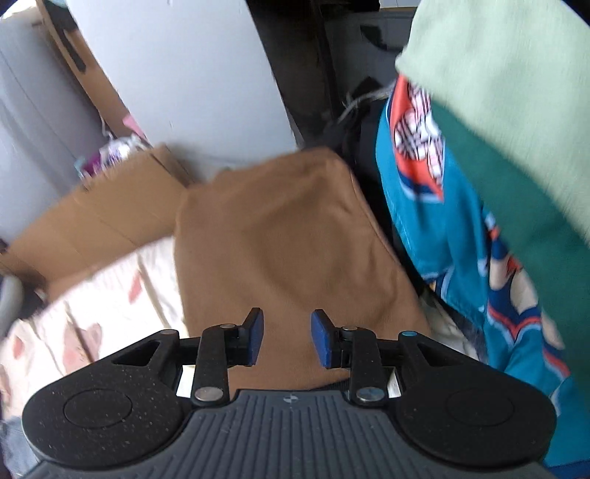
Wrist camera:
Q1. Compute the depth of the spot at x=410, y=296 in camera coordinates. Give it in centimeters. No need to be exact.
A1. Maybe 30 centimeters.

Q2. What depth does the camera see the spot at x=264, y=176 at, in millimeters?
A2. 410 millimeters from the camera.

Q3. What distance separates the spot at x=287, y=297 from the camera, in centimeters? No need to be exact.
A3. 32 centimeters, roughly.

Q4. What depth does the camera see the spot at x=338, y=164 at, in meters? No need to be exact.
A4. About 0.40 meters.

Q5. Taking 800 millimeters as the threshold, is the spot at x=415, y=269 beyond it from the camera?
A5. no

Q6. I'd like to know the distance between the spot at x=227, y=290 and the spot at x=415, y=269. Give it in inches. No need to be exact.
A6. Around 10 inches, point to point.

